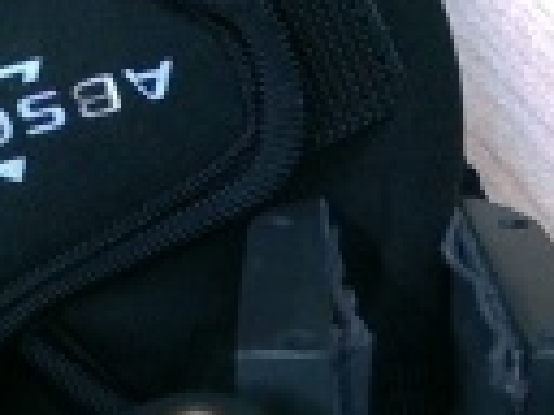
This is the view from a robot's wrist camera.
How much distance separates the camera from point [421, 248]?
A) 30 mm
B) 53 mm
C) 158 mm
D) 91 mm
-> D
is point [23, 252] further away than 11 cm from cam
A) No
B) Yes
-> A
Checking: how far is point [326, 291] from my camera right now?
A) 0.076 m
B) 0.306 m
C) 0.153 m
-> A
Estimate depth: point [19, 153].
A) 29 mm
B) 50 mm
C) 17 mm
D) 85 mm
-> D
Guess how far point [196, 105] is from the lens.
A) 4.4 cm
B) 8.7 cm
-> B
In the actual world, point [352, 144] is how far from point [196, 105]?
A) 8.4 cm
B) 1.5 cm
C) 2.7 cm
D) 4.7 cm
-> B
